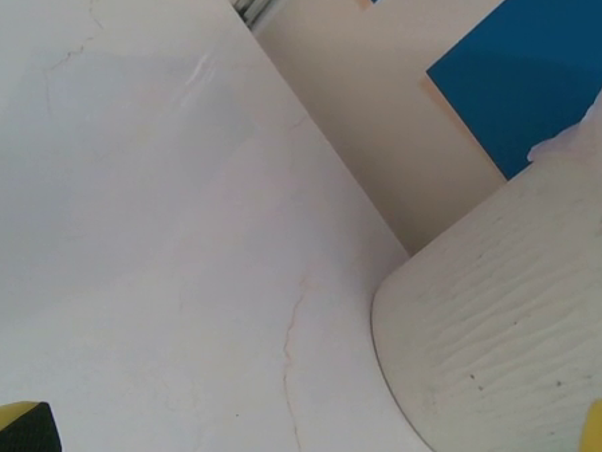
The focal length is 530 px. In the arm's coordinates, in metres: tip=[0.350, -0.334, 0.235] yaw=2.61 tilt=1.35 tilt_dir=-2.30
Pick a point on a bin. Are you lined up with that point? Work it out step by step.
Bin: pixel (523, 340)
Going straight down, the gripper lands: below the picture
Error right in the picture ≈ 0.270 m
Error up in the picture ≈ 0.186 m
Picture right, in the arm's axes = (cos(yaw), sin(yaw)) = (cos(2.61), sin(2.61)) = (-0.862, 0.507)
Picture up, in the arm's axes = (-sin(yaw), cos(yaw)) = (-0.507, -0.862)
Move = error right · picture right + error up · picture up = 0.270 · (-0.862, 0.507) + 0.186 · (-0.507, -0.862) = (-0.327, -0.023) m
Goal = tip + move = (0.350, -0.334) + (-0.327, -0.023) = (0.023, -0.357) m
Length of the move = √((-0.327)² + (-0.023)²) = 0.328 m
Lined up (within 0.02 m)? 0.328 ≥ 0.02, so no
